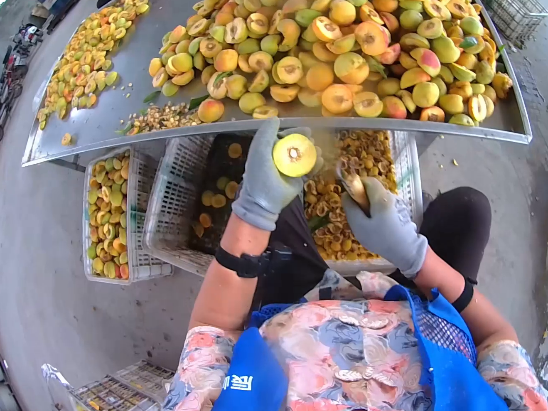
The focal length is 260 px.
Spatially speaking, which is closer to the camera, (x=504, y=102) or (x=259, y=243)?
(x=259, y=243)

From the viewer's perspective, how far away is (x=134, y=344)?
108.7cm

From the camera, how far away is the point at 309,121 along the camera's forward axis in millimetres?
509

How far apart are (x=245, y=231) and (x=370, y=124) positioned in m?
0.32

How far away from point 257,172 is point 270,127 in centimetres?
6.4

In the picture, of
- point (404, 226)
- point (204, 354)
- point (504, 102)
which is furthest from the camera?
point (504, 102)

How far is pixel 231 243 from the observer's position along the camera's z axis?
0.35 metres

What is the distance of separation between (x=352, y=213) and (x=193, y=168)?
0.78 metres

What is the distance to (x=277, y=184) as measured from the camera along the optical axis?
1.134ft

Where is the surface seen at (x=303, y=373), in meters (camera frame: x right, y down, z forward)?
(0.022, 0.166, 0.210)

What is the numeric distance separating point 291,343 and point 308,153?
258mm

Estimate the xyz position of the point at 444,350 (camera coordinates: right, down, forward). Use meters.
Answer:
(0.174, 0.159, 0.192)

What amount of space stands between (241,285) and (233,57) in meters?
0.51

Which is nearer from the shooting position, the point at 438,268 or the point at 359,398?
the point at 359,398

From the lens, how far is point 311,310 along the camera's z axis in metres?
0.31

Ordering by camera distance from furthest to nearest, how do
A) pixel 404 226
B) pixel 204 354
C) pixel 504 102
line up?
1. pixel 504 102
2. pixel 404 226
3. pixel 204 354

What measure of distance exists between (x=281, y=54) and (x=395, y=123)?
323 mm

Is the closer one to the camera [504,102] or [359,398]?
[359,398]

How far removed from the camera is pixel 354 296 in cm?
38.7

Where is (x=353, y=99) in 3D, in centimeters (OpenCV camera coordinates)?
(15.9, -22.0, 47.4)

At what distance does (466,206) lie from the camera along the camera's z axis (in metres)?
0.37

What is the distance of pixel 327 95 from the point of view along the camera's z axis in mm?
468

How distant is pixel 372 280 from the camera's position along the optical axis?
41.8cm
